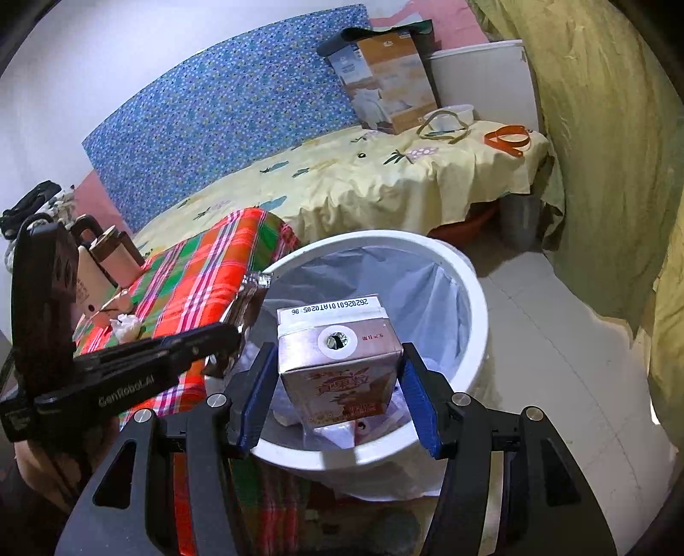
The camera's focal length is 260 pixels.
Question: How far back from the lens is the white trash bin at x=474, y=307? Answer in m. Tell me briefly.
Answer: Around 0.162 m.

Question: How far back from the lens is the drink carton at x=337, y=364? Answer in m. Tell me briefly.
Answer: Around 0.100 m.

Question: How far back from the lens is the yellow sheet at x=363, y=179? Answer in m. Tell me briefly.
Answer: Around 0.630 m.

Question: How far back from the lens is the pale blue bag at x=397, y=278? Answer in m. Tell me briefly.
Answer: Around 0.273 m.

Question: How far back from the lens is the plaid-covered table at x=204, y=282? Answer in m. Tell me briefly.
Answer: Around 0.329 m.

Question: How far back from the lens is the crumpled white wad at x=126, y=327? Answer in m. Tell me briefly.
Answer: Around 0.268 m.

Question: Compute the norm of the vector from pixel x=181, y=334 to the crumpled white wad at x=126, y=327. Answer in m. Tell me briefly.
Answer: About 0.213 m apart.

